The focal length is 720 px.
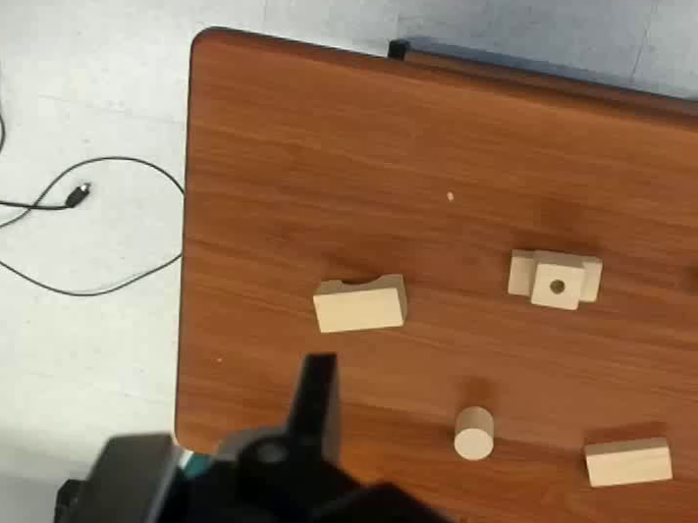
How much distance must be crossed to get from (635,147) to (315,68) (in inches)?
8.57

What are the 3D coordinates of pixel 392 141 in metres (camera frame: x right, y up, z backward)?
(0.030, 0.082, -0.496)

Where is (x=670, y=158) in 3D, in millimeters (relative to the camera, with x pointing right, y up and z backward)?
(209, 67, -455)

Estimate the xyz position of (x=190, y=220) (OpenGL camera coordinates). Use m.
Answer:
(-0.117, 0.030, -0.557)

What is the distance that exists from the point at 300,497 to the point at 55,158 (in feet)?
5.130

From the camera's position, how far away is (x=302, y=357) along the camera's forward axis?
572 mm

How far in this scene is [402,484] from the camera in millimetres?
593

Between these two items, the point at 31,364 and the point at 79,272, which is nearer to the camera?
the point at 79,272

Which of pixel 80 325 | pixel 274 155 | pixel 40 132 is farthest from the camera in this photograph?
pixel 80 325

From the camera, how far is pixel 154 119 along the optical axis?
57.06 inches

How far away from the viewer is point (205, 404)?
0.610 metres

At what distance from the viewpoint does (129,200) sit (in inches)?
60.14

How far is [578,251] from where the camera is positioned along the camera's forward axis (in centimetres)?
49.0

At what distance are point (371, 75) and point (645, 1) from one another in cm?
84.4

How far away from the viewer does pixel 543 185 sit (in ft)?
1.576

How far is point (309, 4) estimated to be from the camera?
1293mm

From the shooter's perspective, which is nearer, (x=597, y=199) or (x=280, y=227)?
(x=597, y=199)

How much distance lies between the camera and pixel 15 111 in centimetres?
151.2

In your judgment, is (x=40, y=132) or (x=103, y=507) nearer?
(x=103, y=507)

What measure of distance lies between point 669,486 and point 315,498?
1.739 ft

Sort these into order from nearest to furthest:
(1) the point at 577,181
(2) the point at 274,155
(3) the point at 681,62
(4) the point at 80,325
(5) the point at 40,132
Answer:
(1) the point at 577,181 < (2) the point at 274,155 < (3) the point at 681,62 < (5) the point at 40,132 < (4) the point at 80,325

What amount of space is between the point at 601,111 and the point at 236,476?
1.358 feet

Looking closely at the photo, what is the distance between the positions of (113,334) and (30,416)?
364 millimetres
